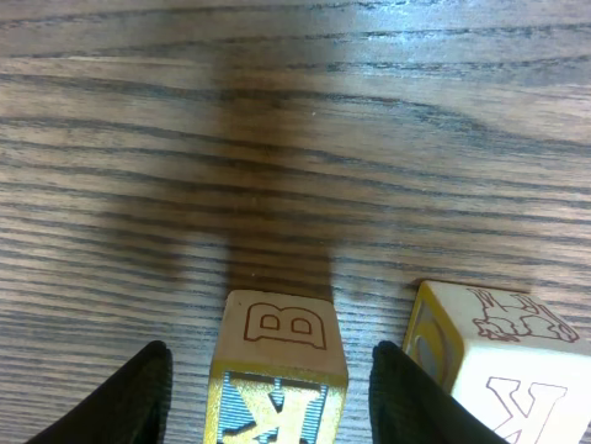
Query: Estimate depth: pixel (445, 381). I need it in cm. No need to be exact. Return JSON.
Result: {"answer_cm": 9}
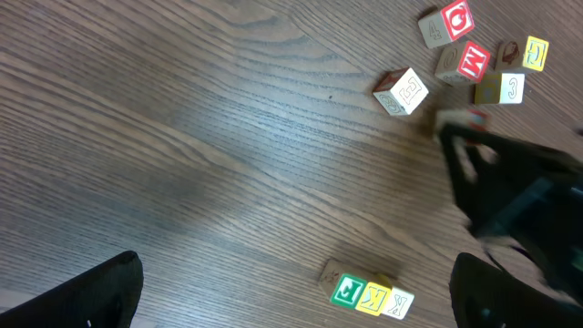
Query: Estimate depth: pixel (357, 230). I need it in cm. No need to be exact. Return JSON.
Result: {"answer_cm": 30}
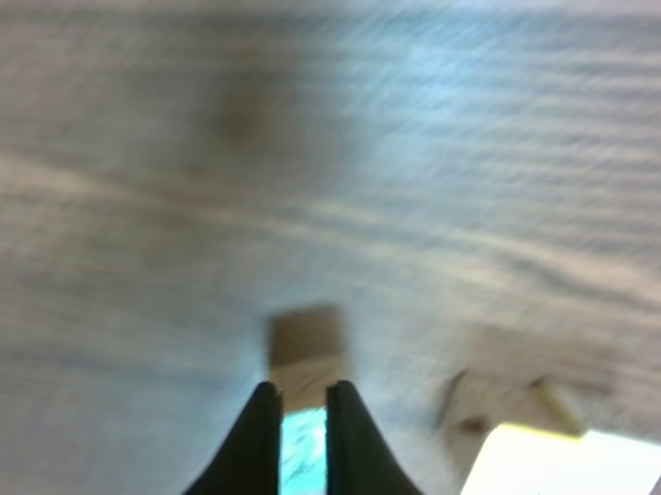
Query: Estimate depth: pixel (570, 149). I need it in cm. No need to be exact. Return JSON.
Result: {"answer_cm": 15}
